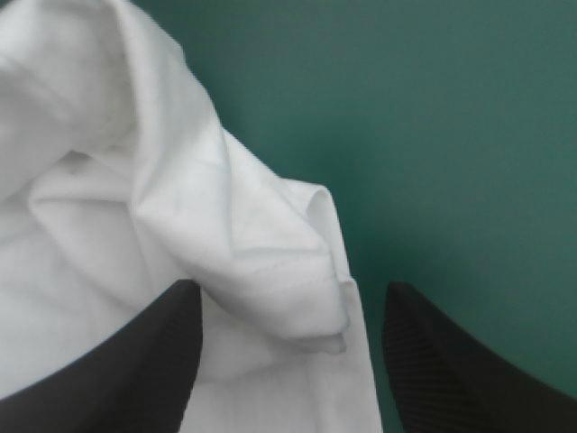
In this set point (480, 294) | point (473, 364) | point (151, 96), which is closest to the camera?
point (473, 364)

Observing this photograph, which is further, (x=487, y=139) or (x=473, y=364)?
(x=487, y=139)

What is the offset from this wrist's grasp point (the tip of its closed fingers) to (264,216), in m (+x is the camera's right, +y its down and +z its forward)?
(-0.008, -0.026, 0.000)

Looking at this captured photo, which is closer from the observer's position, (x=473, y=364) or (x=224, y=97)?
(x=473, y=364)

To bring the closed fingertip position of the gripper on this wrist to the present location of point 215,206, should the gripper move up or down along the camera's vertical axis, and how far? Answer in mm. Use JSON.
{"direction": "up", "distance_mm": 29}

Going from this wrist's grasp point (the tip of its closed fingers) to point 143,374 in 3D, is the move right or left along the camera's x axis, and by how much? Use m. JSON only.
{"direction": "left", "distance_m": 0.027}

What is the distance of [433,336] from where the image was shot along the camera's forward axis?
0.089 meters

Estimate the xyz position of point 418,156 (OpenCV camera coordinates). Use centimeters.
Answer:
(4.3, -1.3, 14.7)

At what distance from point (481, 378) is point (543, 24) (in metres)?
0.121

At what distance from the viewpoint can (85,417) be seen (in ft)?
0.200

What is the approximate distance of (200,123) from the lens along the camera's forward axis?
125 millimetres

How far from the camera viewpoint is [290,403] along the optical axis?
0.150 metres

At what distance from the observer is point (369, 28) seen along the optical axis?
0.489ft

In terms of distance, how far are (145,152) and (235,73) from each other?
5.4cm

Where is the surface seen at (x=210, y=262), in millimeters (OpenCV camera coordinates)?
(-20, 17, 113)

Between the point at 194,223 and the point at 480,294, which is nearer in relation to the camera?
the point at 194,223

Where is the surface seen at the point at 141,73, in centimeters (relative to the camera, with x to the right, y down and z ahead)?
(-3.6, -3.0, 11.0)

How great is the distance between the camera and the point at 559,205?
143 millimetres

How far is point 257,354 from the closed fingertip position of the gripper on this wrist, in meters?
0.034

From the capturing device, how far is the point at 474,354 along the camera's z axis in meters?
0.083

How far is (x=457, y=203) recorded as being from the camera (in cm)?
14.6

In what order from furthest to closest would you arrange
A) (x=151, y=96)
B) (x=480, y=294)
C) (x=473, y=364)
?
1. (x=480, y=294)
2. (x=151, y=96)
3. (x=473, y=364)

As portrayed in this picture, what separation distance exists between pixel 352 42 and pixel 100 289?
0.117 m

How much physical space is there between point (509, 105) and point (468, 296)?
63 millimetres

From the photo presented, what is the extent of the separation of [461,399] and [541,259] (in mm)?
89

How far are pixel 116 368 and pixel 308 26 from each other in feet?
0.391

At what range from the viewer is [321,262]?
0.117 metres
